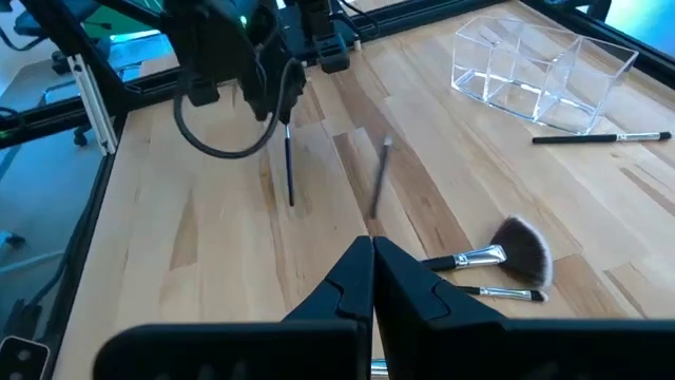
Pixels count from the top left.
**Question:** Should the hand be moved left or right to match up with the brush located at (517, 249)?
**Answer:** Right

**Question:** how to center the jaws on the silver ferrule located at (490, 254)? left or right, up or down, how much
**Answer:** Right by 12.0 cm, down by 10.5 cm

